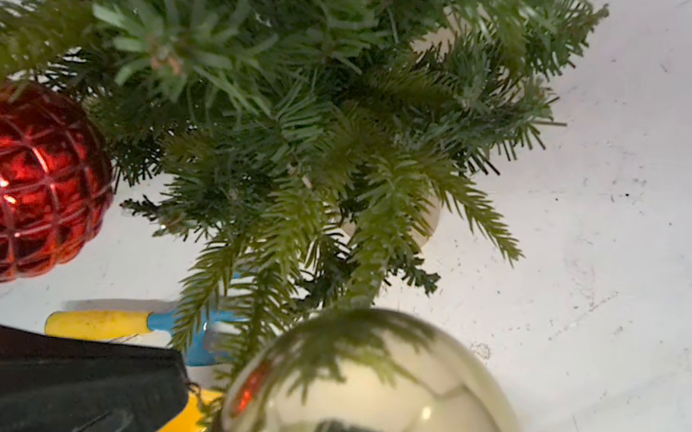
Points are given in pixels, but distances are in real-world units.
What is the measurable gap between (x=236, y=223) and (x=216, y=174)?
0.75 inches

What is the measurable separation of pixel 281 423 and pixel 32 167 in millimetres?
123

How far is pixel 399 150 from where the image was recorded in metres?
0.197

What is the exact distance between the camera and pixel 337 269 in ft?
0.581

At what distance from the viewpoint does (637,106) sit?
40.2 cm

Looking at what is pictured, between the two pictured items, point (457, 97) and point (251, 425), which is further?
point (457, 97)

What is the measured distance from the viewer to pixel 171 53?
0.099m

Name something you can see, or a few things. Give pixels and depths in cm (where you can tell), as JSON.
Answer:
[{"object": "red faceted bauble", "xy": [1, 183], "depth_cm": 15.7}, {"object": "shiny mirror-like gold bauble", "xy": [357, 422]}]

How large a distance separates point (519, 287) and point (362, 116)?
0.771ft

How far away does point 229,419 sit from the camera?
89 millimetres

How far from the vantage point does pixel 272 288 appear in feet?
0.545

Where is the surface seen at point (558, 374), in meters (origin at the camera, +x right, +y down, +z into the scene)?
(0.144, 0.099, 0.366)

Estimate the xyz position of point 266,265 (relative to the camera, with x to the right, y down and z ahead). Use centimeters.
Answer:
(-2.4, 1.4, 16.5)

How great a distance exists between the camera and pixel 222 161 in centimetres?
19.1

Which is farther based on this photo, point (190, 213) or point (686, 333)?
point (686, 333)

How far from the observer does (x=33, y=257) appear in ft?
0.548

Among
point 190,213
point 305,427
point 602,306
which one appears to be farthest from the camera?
point 602,306

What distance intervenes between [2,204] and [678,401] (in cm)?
37.5
